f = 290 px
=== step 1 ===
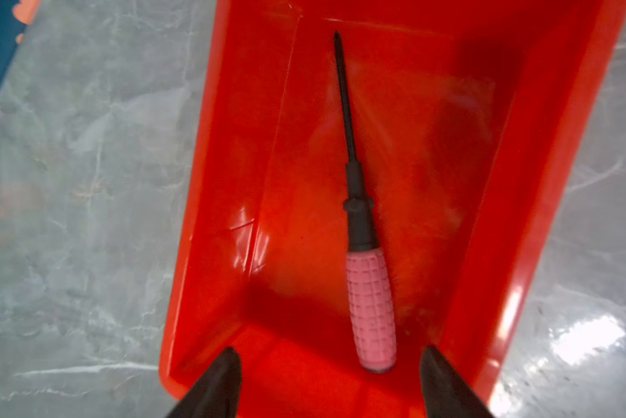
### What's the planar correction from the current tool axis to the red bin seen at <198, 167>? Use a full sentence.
To face the red bin seen at <198, 167> head-on, the hand should translate 5.0 centimeters left and 4.3 centimeters up.

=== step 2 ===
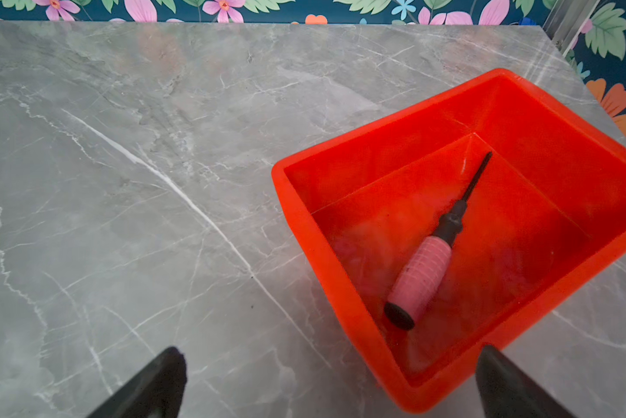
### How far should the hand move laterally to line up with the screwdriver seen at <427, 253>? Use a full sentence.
The left-right offset of the screwdriver seen at <427, 253> with respect to the end effector is 6.9 centimeters right.

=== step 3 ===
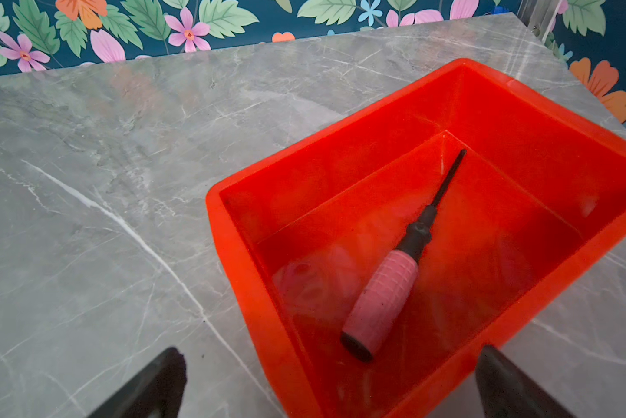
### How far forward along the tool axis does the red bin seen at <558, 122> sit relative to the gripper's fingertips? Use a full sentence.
The gripper's remaining advance to be level with the red bin seen at <558, 122> is 10.1 centimeters.

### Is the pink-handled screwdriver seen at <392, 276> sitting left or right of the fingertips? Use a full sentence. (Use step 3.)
Horizontally, the pink-handled screwdriver seen at <392, 276> is offset from the gripper to the right.

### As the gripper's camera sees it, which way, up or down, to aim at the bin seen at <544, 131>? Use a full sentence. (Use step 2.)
Going by the hand-eye camera, the hand must shift toward the bin seen at <544, 131> up.

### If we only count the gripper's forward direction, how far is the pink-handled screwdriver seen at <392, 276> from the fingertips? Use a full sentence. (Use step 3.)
Only counting the approach direction, the pink-handled screwdriver seen at <392, 276> is forward of the fingertip plane by 5.9 centimeters.

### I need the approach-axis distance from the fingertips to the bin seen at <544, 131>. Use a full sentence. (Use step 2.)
Counting only the direction the gripper points, the bin seen at <544, 131> is ahead of the jaw tips by 14.1 centimeters.

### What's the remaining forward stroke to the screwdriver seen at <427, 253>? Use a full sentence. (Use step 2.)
For the fingertips to be even with the screwdriver seen at <427, 253>, the arm must advance 8.4 centimeters.

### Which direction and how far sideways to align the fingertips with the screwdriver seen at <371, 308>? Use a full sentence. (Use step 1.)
Taken left-right from the claw, the screwdriver seen at <371, 308> is located 2.7 centimeters right.

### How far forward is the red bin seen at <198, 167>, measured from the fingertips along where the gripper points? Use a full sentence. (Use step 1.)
Counting only the direction the gripper points, the red bin seen at <198, 167> is ahead of the jaw tips by 5.5 centimeters.

